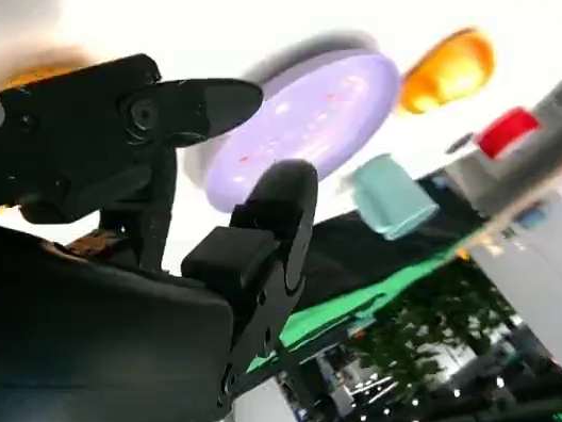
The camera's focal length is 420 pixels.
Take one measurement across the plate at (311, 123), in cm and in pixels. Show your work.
True size ≈ 18.0 cm
Opposite edges: (206, 197), (389, 59)
Size in the image = √((389 − 206)² + (197 − 59)²) = 229 px
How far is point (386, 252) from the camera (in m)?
1.072
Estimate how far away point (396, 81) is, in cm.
34.9
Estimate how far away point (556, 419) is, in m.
3.608
